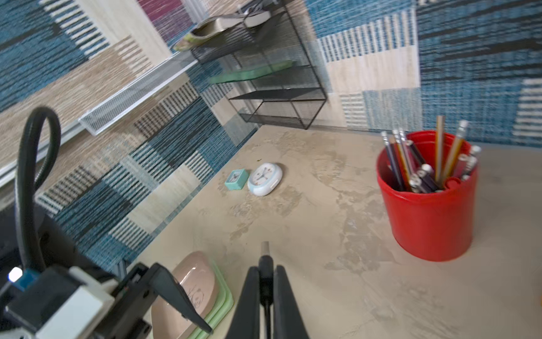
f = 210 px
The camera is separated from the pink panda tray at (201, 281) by 47 cm.
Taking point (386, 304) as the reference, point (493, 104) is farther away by 6 cm.
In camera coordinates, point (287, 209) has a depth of 54 cm.
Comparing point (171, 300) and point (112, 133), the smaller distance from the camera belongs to point (171, 300).
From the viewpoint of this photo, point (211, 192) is 76 cm away.
